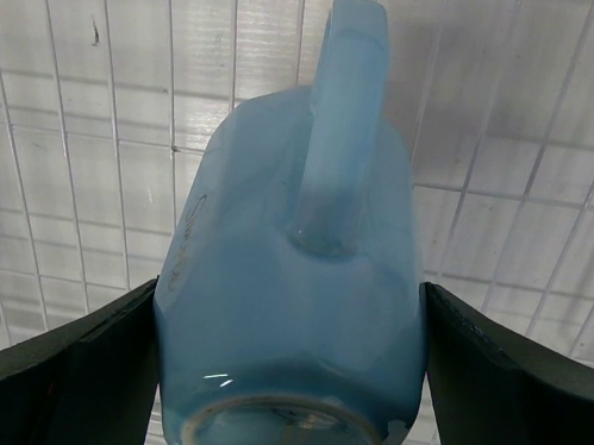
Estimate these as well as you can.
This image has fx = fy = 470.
camera-to-point <250, 93> minus camera-to-point <280, 190>? Answer: 0.121 m
Which is closest to the camera between point <279, 20> and point <76, 432>? Answer: point <76, 432>
Depth of point <317, 220> from the viewer? Answer: 0.108 m
In terms of depth, which comes first from the camera: point <210, 318> or point <105, 95>? Answer: point <210, 318>
Now find how far point <210, 318> is from point <279, 20>. Answer: 0.170 m
